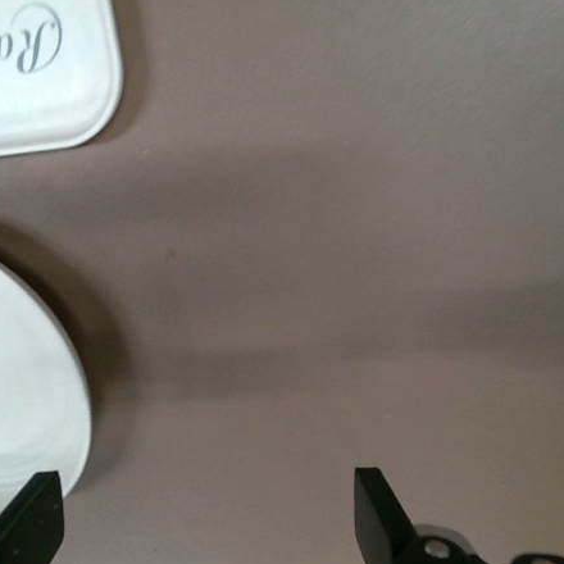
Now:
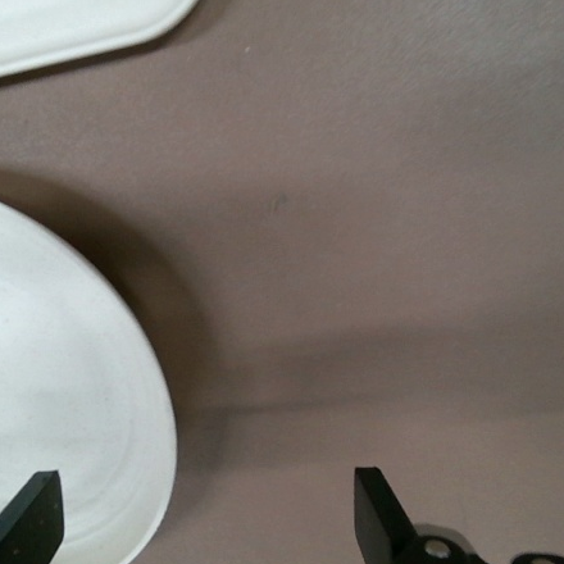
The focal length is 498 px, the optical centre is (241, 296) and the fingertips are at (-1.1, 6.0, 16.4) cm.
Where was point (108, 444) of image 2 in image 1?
[50, 413]
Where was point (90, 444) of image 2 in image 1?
[38, 411]
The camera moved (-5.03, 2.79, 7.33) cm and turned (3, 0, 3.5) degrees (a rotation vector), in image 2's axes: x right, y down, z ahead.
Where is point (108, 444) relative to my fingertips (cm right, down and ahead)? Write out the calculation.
In image 1: (50, 413)
Lens distortion: small
With the camera's turn undone = (50, 413) rotated by (-3, 0, -3.5) degrees = (56, 453)
Parallax in x = 56 - 108 = -52 px
Pixels from centre = 56 - 241 = -185 px
Depth = (focal length * move right - pixels from centre * move ahead) / parallax = (498 * (-5.03) - (-185) * 7.33) / (-52) = (-2504.94 - (-1356.05)) / (-52) = -1148.89 / (-52) = 22.1 cm
Right of the camera = (x - centre x) * depth / focal length = (108 - 241) * 22.1 / 498 = -5.9 cm
Down from the camera = (y - centre y) * depth / focal length = (444 - 296) * 22.1 / 498 = 6.6 cm
From the fingertips = (right, down, depth) - fingertips = (-5.9, 6.6, 22.1) - (-1.1, 6.0, 16.4) = (-4.8, 0.6, 5.7) cm
Between the fingers? no
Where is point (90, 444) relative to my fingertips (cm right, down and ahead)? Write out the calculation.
In image 1: (38, 411)
Lens distortion: small
With the camera's turn undone = (38, 411) rotated by (-3, 0, -3.5) degrees = (43, 451)
Parallax in x = 43 - 90 = -47 px
Pixels from centre = 43 - 241 = -198 px
Depth = (focal length * move right - pixels from centre * move ahead) / parallax = (498 * (-5.03) - (-198) * 7.33) / (-47) = (-2504.94 - (-1451.34)) / (-47) = -1053.6 / (-47) = 22.4 cm
Right of the camera = (x - centre x) * depth / focal length = (90 - 241) * 22.4 / 498 = -6.8 cm
Down from the camera = (y - centre y) * depth / focal length = (444 - 296) * 22.4 / 498 = 6.7 cm
From the fingertips = (right, down, depth) - fingertips = (-6.8, 6.7, 22.4) - (-1.1, 6.0, 16.4) = (-5.7, 0.7, 6.0) cm
Between the fingers? no
